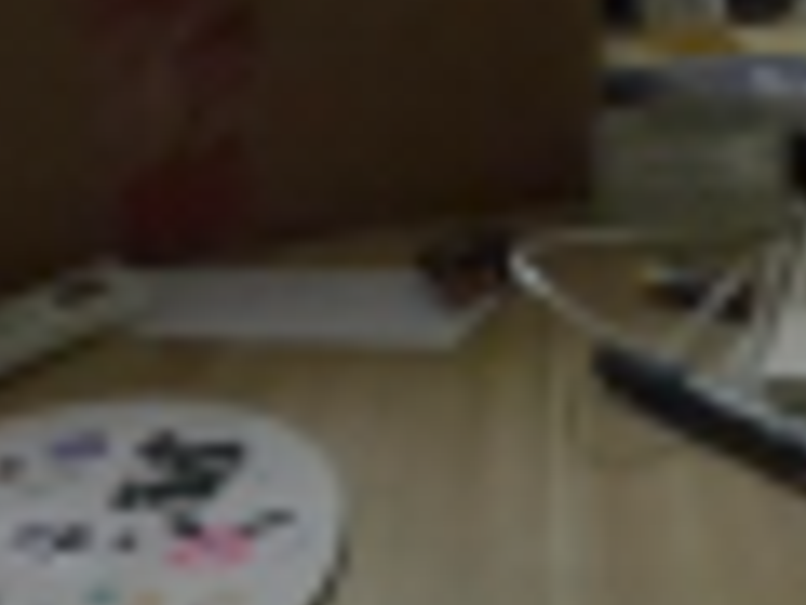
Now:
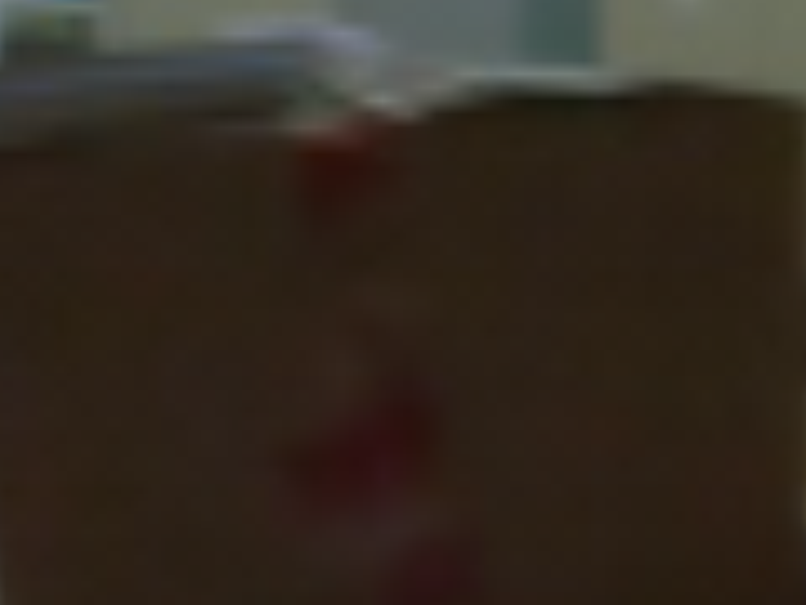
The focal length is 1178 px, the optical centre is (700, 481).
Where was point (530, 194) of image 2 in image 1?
out of view
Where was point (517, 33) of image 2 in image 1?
out of view
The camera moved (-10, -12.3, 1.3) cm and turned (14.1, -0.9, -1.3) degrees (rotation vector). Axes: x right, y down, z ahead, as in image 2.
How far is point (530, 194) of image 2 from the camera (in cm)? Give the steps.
Match in image 1: out of view, so can't triangulate
Depth ≈ 51.4 cm
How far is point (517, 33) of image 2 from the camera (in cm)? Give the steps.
Match in image 1: out of view, so can't triangulate
Depth ≈ 366.3 cm
